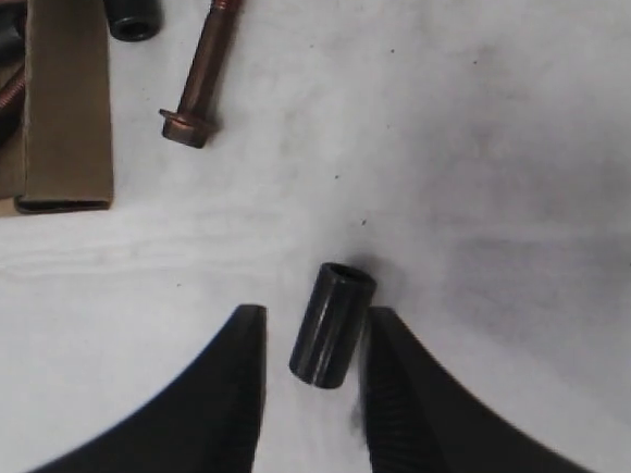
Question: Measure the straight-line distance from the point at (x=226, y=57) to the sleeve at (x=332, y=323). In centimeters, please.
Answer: 9.9

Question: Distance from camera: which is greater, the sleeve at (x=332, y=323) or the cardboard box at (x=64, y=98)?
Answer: cardboard box

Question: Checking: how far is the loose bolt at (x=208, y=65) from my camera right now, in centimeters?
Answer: 17.5

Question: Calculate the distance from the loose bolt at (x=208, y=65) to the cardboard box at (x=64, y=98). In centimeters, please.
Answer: 5.5

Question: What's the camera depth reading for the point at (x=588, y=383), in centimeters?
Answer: 14.2

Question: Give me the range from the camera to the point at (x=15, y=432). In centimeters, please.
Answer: 24.1

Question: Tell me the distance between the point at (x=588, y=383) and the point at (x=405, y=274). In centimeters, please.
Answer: 5.4

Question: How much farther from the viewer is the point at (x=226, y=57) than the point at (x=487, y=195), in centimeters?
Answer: 3.4

